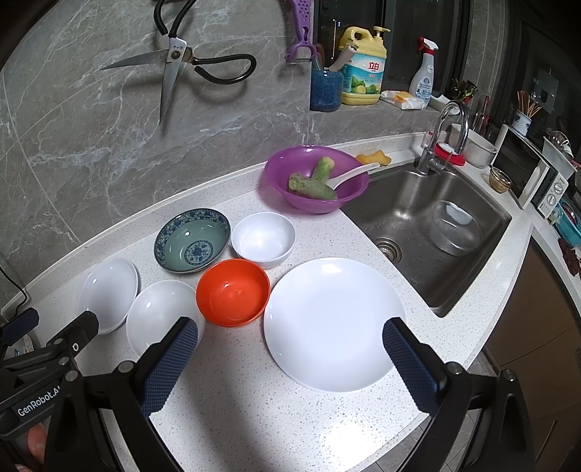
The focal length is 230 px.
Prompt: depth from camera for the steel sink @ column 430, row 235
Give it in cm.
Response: 77.4

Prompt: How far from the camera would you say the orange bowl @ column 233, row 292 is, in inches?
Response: 14.2

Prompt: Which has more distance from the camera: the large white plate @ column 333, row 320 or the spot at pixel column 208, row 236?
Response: spot at pixel column 208, row 236

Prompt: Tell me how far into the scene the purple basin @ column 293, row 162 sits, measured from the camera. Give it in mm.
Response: 534

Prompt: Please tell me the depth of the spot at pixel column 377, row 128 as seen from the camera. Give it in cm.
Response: 64.6

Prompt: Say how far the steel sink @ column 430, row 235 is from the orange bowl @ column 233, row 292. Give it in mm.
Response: 771

